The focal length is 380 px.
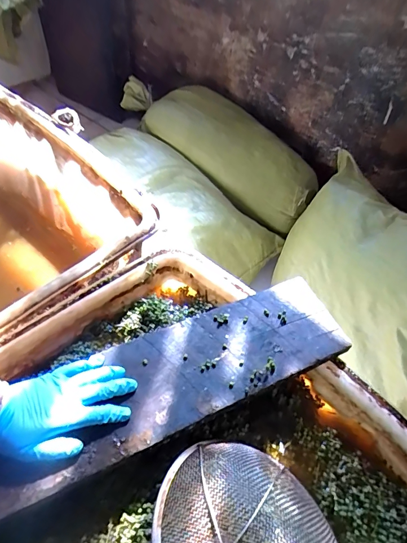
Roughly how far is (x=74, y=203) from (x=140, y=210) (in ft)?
1.165

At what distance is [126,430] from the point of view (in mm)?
468

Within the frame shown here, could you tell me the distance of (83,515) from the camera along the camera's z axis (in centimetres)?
46.3

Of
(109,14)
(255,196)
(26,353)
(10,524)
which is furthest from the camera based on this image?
(109,14)

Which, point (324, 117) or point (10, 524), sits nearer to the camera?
point (10, 524)

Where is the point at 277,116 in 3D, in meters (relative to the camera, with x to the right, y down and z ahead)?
(0.230, -0.485, 1.202)

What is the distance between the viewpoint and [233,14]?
3.490 feet

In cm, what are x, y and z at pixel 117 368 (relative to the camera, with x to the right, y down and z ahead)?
(-11.3, 12.7, 50.2)

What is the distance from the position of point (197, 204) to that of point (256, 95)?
405 mm

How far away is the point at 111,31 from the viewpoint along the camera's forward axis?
52.58 inches

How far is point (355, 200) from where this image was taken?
0.971 meters

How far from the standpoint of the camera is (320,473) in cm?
52.8

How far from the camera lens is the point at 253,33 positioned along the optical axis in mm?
1025

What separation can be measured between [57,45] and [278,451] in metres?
1.570

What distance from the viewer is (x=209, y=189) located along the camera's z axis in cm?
113.6

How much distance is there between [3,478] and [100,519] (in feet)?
0.408

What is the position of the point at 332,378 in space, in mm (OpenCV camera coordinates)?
(192, 158, 569)

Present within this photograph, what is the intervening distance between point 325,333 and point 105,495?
0.371 metres

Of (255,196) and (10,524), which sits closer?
(10,524)

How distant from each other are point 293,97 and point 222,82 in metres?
0.261

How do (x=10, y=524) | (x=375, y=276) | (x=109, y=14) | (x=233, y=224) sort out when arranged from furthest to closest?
(x=109, y=14) → (x=233, y=224) → (x=375, y=276) → (x=10, y=524)

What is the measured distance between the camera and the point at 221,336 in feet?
1.835

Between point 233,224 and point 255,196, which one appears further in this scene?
point 255,196
